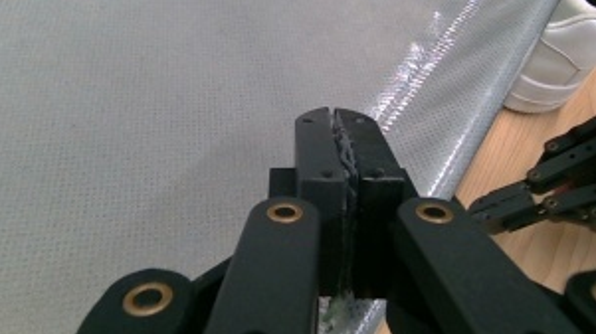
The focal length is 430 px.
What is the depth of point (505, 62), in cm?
13.6
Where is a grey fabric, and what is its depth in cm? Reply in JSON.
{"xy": [34, 153], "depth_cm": 13.3}
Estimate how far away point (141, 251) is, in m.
0.11
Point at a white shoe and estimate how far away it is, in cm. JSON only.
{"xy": [581, 26], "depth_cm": 32.0}
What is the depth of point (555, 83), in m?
0.36
